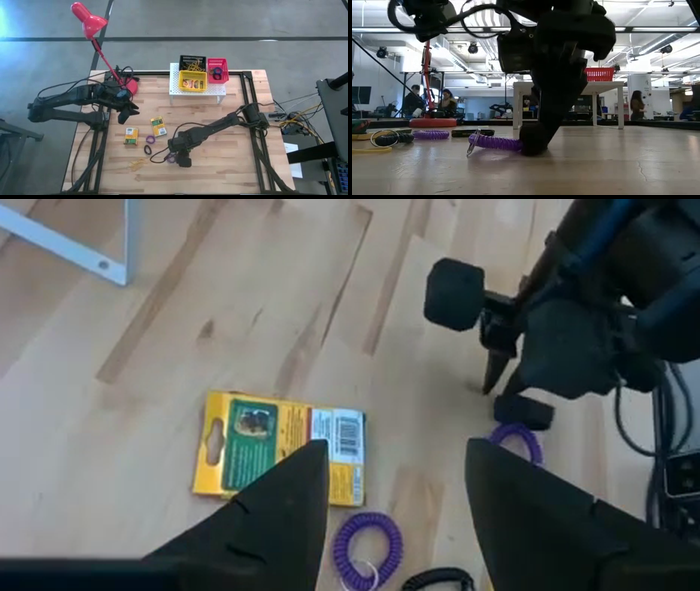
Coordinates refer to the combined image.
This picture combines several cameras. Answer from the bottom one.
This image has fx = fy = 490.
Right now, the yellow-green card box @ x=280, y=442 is 0.232m from the gripper tips.
